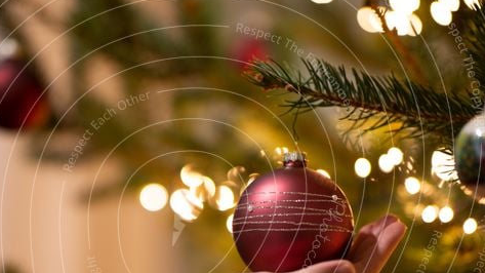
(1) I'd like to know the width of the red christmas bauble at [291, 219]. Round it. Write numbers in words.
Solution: Eight centimetres.
